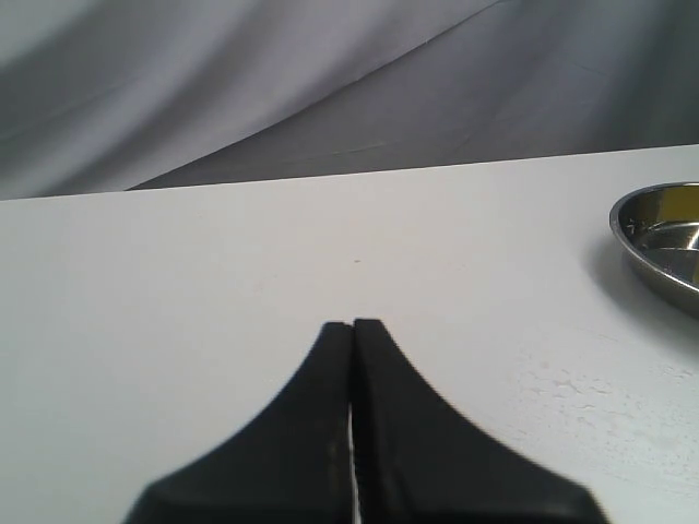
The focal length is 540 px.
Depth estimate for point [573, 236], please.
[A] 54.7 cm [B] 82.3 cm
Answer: A
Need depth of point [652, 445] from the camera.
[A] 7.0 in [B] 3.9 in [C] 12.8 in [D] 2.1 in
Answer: C
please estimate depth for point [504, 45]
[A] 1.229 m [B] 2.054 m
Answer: A
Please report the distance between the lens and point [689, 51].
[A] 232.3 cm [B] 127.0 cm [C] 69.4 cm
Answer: B
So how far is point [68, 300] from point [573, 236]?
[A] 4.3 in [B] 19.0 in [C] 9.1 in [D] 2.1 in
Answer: B
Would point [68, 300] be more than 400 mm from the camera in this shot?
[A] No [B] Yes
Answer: B
